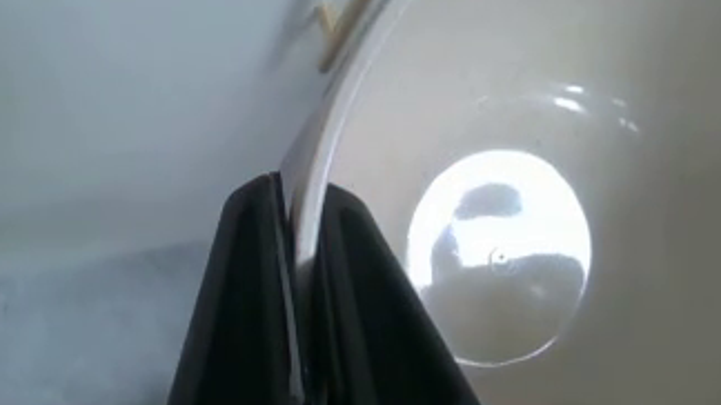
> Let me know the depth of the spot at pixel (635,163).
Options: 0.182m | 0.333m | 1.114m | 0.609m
0.182m
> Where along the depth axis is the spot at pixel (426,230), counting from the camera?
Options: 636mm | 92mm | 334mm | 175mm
175mm
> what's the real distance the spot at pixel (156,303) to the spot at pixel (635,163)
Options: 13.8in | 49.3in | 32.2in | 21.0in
32.2in
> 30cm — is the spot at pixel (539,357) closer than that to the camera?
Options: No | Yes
Yes
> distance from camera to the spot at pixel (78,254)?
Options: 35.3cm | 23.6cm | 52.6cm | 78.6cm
78.6cm
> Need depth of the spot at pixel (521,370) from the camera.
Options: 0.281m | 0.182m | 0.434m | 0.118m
0.182m
